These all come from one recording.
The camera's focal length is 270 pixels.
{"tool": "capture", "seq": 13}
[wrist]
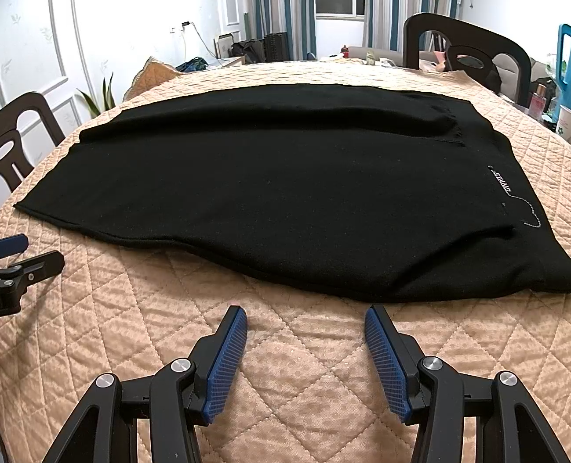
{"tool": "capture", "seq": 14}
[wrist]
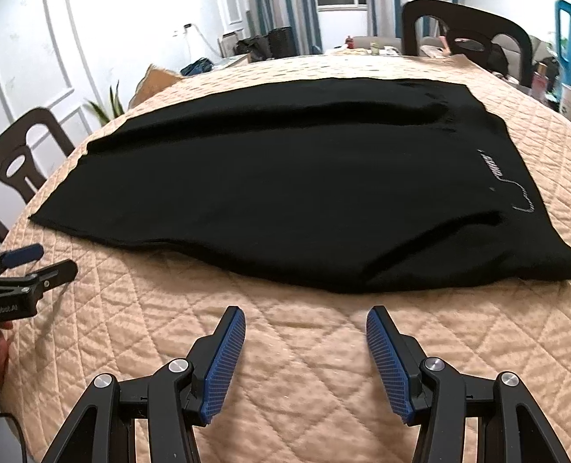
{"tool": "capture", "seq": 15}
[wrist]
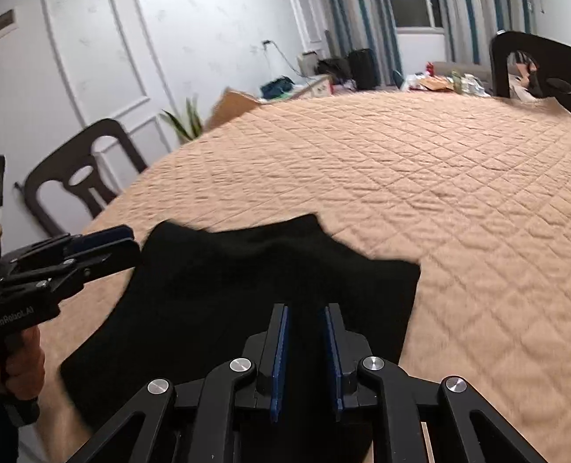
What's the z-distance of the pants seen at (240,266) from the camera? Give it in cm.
Around 17.6 cm.
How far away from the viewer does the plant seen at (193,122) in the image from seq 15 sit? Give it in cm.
It's about 171.0 cm away.
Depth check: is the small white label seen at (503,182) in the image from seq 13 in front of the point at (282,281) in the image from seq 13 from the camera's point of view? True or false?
False.
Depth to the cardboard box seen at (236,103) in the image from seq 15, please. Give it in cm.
Close to 63.9 cm.
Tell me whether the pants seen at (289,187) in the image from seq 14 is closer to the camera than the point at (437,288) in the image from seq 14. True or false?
False.
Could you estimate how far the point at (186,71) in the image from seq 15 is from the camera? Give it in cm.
That's 162.7 cm.
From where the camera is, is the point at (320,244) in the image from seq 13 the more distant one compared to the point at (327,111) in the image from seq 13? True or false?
False.
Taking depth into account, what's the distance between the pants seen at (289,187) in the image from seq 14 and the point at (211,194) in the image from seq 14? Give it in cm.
About 5.7 cm, straight-line.
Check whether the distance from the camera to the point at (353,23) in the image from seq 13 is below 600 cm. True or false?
True.
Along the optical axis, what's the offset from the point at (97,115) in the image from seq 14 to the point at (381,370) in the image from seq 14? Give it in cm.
Just about -128.3 cm.
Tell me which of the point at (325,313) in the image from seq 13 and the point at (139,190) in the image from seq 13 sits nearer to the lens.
The point at (325,313) in the image from seq 13.
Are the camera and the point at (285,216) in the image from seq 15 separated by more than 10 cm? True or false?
True.
